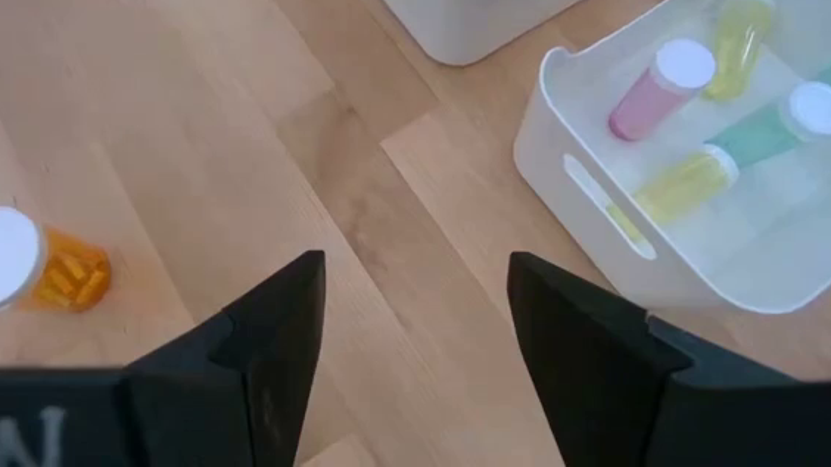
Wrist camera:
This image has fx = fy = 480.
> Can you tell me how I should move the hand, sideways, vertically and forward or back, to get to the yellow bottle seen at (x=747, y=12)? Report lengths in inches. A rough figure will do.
Right by 8 inches, then up by 2 inches, then forward by 8 inches
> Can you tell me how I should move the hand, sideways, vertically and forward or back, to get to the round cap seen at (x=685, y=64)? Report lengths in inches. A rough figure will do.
Right by 6 inches, then up by 1 inch, then forward by 6 inches
